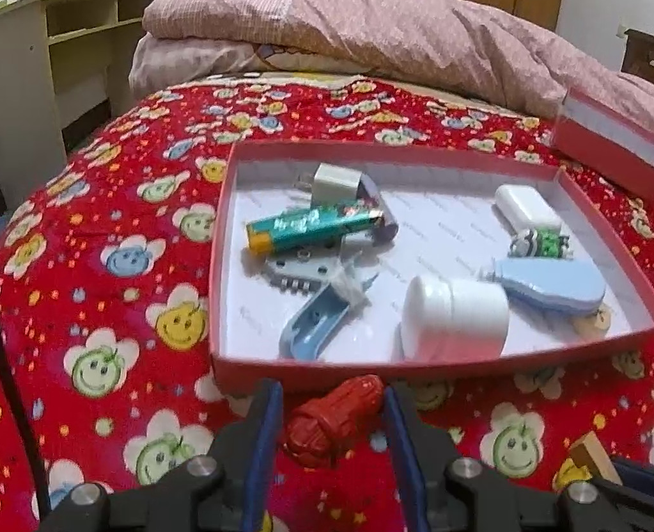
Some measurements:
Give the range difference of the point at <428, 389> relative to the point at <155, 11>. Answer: -18.2 inches
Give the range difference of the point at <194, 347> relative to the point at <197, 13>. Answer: -17.9 inches
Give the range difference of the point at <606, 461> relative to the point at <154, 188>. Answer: -5.6 inches
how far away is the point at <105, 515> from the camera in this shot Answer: 2.4 inches
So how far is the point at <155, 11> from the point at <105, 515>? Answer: 34.8 inches
